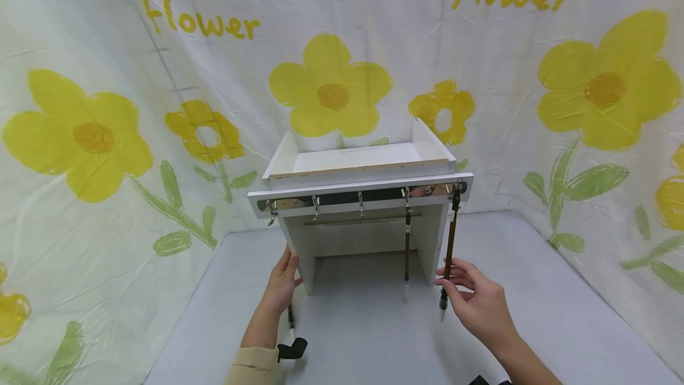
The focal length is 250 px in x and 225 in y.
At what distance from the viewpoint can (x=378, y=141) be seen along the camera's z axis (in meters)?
0.65

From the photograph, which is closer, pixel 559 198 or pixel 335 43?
pixel 335 43

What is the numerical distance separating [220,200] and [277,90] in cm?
40.3

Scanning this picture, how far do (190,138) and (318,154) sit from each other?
0.32 m

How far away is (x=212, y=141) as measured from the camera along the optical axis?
0.64 m

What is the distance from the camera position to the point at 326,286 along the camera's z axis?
66.6 centimetres

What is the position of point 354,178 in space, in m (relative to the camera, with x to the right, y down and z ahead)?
(0.013, -0.026, 0.413)

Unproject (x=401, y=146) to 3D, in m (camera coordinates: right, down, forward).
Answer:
(0.139, -0.129, 0.638)

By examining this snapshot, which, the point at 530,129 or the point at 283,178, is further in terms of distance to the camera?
the point at 530,129

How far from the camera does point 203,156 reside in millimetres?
660

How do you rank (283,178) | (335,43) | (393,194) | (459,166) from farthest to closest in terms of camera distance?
(459,166) → (335,43) → (393,194) → (283,178)

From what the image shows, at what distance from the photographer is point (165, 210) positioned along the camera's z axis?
0.62 metres

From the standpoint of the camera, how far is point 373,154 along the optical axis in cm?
62.1

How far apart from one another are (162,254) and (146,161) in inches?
9.54

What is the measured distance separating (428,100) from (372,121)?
0.14 m

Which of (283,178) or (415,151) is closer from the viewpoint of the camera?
(283,178)

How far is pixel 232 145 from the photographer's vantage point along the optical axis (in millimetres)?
657

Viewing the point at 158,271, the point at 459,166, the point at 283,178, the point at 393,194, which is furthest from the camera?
the point at 459,166

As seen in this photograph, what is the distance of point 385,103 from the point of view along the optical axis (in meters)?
0.60

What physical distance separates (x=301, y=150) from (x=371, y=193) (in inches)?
11.67

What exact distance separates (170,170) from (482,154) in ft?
2.75

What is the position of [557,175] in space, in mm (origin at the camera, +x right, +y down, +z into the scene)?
(500, -46, 599)

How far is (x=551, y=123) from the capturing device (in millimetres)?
580
